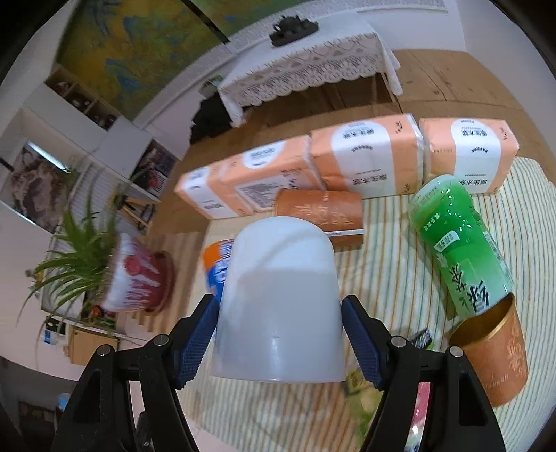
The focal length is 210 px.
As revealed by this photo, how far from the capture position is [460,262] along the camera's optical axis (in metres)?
0.121

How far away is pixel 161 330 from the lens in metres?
0.370

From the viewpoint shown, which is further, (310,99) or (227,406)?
(310,99)

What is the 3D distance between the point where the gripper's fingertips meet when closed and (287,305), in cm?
3.1

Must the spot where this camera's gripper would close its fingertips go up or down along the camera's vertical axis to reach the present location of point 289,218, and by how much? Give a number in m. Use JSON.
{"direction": "up", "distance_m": 0.051}

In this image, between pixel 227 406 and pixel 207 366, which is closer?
pixel 227 406

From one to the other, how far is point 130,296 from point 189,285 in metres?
0.118

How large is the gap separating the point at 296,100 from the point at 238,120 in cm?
47.9

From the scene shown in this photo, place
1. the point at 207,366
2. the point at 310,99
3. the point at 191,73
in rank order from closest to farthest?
1. the point at 207,366
2. the point at 310,99
3. the point at 191,73

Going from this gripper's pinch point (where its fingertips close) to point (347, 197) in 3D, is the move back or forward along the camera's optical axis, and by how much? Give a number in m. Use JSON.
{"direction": "forward", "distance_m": 0.066}

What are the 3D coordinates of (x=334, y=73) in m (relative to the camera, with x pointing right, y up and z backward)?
(0.208, 0.633, -0.606)

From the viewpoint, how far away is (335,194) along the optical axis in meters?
0.200

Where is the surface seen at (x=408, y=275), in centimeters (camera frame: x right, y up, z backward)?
(13.1, -3.5, -18.7)

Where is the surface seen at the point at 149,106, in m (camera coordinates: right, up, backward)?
(-1.271, 1.327, -1.511)

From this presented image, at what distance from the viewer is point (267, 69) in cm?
64.3

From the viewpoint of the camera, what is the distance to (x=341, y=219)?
0.191m

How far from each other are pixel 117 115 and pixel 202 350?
273.1cm

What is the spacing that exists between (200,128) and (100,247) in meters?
1.293

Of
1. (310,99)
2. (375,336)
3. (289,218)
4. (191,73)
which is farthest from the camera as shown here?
(191,73)

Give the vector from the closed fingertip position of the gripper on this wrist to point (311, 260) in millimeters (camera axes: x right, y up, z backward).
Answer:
(17, 26, 12)

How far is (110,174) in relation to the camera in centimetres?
166.3

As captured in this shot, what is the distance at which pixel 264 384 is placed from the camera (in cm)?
21.2

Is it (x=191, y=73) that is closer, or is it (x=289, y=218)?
(x=289, y=218)

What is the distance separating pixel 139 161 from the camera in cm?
196.0

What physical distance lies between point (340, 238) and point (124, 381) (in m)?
0.198

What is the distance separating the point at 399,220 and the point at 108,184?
2485mm

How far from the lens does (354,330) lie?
0.296ft
